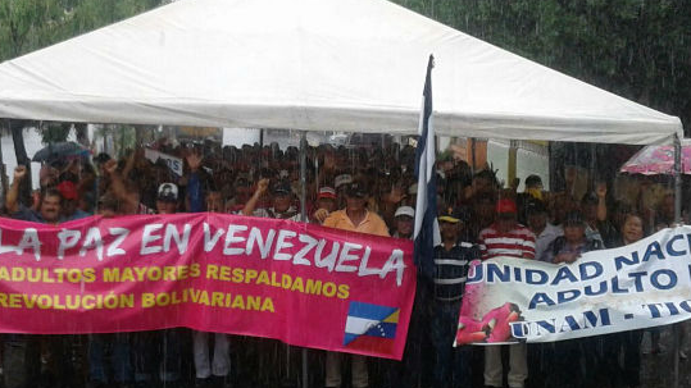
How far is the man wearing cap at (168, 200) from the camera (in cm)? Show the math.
Edge pixels: (167, 182), (167, 213)
Real size ~ 27.8 cm
Size in the image = 213 - 182 = 31 px
Focal length ~ 980 px
Distance = focal length * real size / size in the image = 980 * 27.8 / 31 = 878.8 cm
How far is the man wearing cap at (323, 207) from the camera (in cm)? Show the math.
Edge pixels: (329, 186), (320, 224)
Real size ~ 36.0 cm
Size in the image = sqrt((329 - 320)**2 + (224 - 186)**2) = 39 px
Distance = focal length * real size / size in the image = 980 * 36.0 / 39 = 904.6 cm
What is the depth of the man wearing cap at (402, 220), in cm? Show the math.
Edge pixels: (404, 205), (402, 238)
Real size ~ 28.5 cm
Size in the image = sqrt((404 - 402)**2 + (238 - 205)**2) = 33 px
Distance = focal length * real size / size in the image = 980 * 28.5 / 33 = 846.4 cm
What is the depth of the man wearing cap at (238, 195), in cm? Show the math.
Edge pixels: (246, 177), (233, 213)
Real size ~ 39.2 cm
Size in the image = sqrt((246 - 233)**2 + (213 - 177)**2) = 38 px
Distance = focal length * real size / size in the image = 980 * 39.2 / 38 = 1010.9 cm
